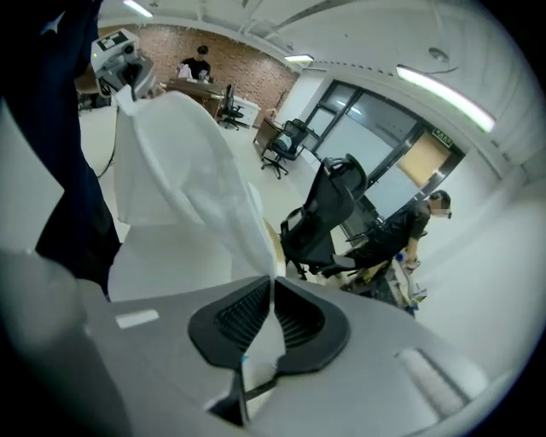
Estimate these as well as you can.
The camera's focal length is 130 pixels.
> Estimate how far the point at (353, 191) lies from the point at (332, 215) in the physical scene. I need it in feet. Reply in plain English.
Best guess: 0.5 feet.
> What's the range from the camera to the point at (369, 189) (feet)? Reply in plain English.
Around 6.9 feet.
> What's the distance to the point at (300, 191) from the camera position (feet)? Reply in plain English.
Close to 8.4 feet.
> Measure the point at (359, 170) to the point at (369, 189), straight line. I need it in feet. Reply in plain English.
7.0 feet or so.
